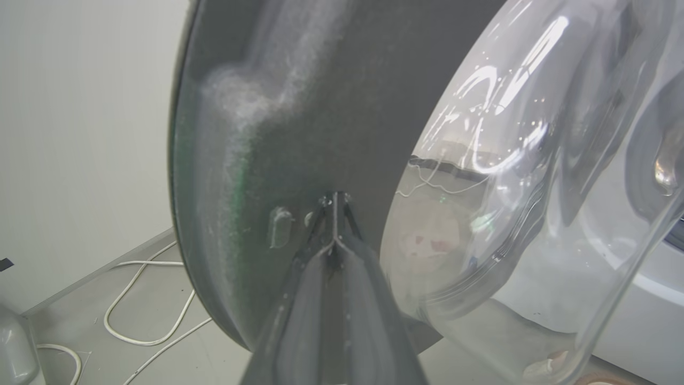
Looking at this photo, what's the depth of point <439, 362>? Measure in mm.
Along the camera's viewing axis, point <439, 362> is 534 millimeters out.
Estimate depth: point <83, 325>. Measure in mm.
Along the camera's viewing axis, point <83, 325> is 718 millimeters out.
What is the true 3D distance from point <83, 325> to point <148, 348>? Measure in mm.
Taking depth into account, point <83, 325> and point <148, 348> are 247 millimeters apart.
From where the camera stands, is point <148, 348> or point <450, 372> closer?
Point <148, 348> and point <450, 372> differ in depth, and the closer of them is point <450, 372>.
How far apart, point to point, are point <439, 362> and point <450, 372>? Measure in mm.
The 3D distance between point <439, 362> and point <450, 372> comes to 25 millimeters.
